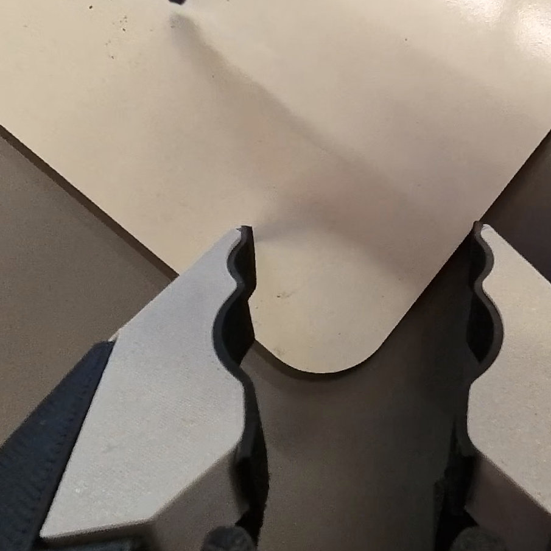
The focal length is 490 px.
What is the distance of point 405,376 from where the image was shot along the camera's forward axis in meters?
0.138

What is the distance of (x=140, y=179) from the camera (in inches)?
6.92

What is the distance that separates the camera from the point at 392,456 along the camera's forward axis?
133mm

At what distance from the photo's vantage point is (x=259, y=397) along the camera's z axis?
147 mm

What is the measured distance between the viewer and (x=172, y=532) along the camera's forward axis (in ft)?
0.223

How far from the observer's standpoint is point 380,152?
0.518ft
